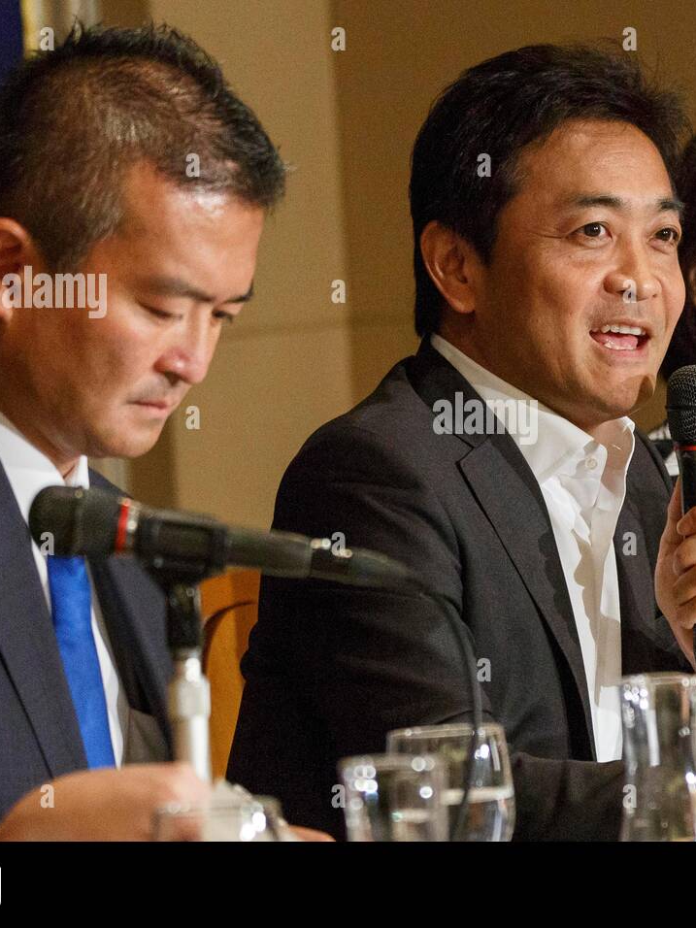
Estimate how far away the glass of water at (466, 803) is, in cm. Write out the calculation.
Edges: (386, 751), (508, 751)
True span ~ 6.6 cm
Span in the image = 508 - 386 = 122 px
Focal length ~ 8170 px
Distance = focal length * true span / span in the image = 8170 * 6.6 / 122 = 442.0 cm
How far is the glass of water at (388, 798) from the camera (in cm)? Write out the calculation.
Edges: (341, 797), (445, 797)
True span ~ 5.6 cm
Span in the image = 445 - 341 = 104 px
Distance = focal length * true span / span in the image = 8170 * 5.6 / 104 = 439.9 cm
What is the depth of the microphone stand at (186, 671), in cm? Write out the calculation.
Edges: (194, 586), (197, 777)
True span ~ 10.2 cm
Span in the image = sqrt((197 - 194)**2 + (777 - 586)**2) = 191 px
Distance = focal length * true span / span in the image = 8170 * 10.2 / 191 = 436.3 cm
